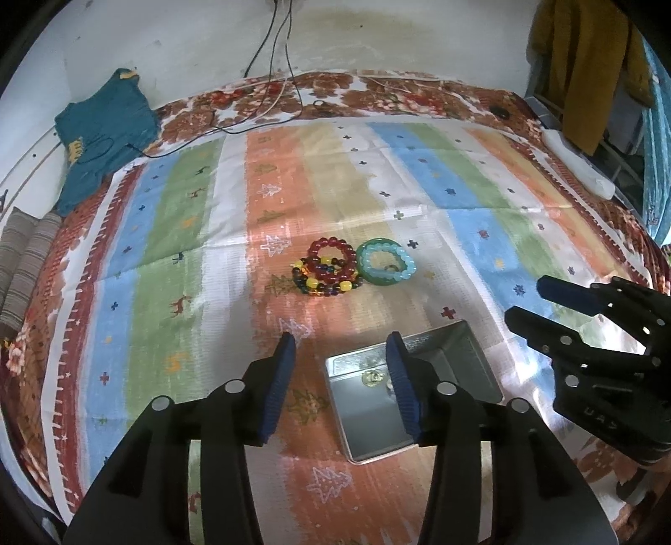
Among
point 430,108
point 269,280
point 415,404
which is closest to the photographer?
point 415,404

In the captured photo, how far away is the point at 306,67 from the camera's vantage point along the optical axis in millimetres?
730

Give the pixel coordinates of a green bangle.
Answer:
(386, 266)

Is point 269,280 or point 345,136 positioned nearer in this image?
point 269,280

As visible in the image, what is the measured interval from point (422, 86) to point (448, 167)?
554mm

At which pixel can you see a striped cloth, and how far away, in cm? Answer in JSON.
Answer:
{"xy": [189, 252], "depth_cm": 33.2}

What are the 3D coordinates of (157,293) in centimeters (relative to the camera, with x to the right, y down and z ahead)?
(-25.5, 2.3, 29.3)

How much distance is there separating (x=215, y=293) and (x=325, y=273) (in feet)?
0.471

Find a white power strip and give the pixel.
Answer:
(579, 168)

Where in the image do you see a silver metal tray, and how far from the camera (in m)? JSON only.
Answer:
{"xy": [482, 377], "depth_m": 0.199}

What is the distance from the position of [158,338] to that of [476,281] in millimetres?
429

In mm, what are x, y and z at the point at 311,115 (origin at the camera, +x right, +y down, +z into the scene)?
(-81, -462, 633)

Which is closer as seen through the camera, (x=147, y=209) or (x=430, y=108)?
(x=147, y=209)

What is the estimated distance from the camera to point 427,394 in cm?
7.3

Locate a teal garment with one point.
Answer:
[105, 130]

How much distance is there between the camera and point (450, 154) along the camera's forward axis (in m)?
0.545

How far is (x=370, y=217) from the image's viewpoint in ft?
1.277

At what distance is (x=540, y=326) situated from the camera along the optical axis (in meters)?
0.116

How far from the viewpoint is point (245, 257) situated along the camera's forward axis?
33.5 cm

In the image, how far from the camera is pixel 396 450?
0.157 m

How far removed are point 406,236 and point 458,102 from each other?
0.800 metres

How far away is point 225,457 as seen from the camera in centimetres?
4.7
